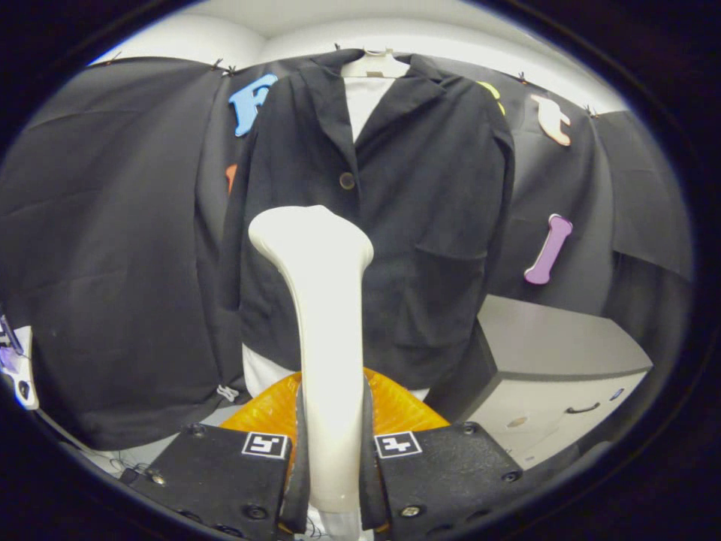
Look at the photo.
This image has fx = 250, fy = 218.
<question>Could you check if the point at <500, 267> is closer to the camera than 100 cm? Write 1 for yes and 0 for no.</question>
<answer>1</answer>
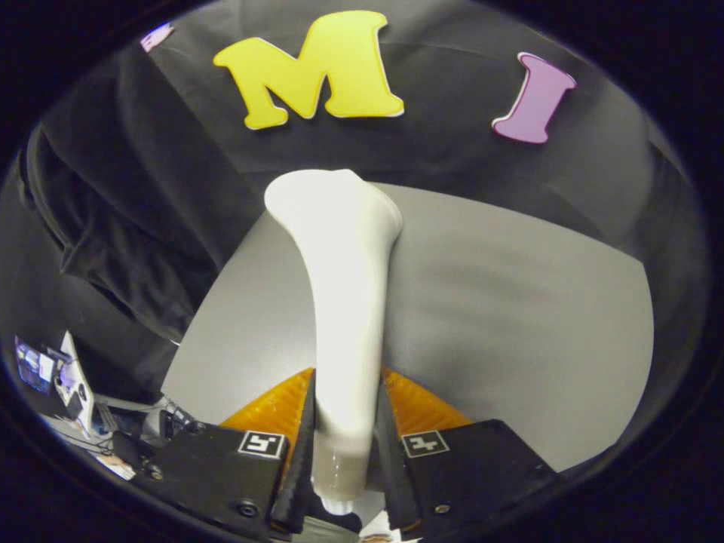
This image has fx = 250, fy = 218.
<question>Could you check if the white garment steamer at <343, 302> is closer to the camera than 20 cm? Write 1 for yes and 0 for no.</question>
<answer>1</answer>
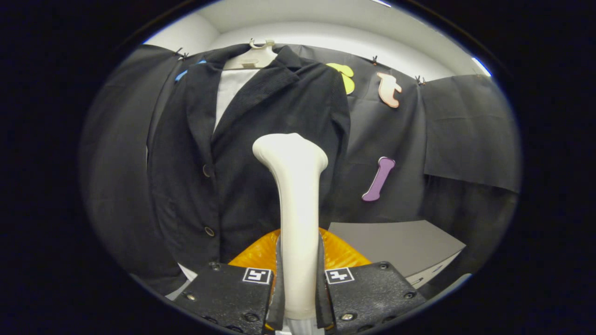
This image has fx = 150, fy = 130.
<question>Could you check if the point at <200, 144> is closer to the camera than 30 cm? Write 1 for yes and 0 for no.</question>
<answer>1</answer>
